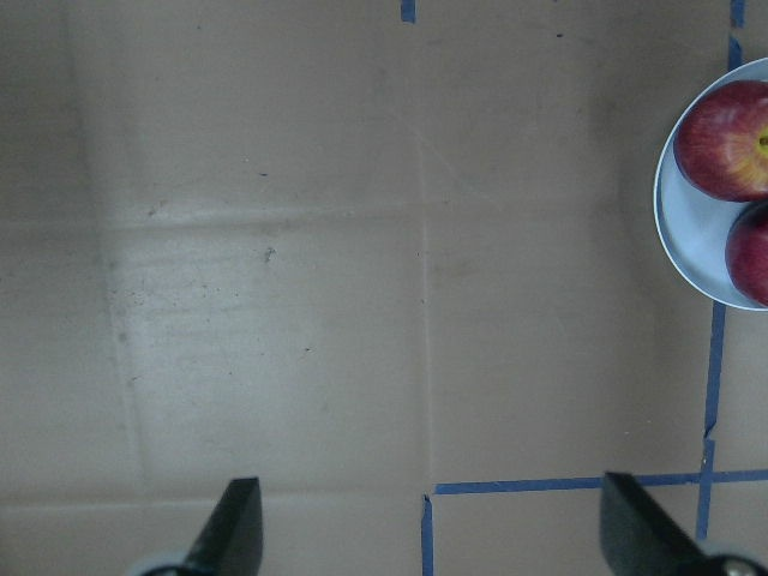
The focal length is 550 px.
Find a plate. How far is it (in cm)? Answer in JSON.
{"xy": [694, 221], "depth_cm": 41.8}
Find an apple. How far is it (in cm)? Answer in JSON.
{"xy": [721, 141], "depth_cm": 34.5}
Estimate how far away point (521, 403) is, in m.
0.454
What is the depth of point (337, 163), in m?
0.416
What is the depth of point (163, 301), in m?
0.437
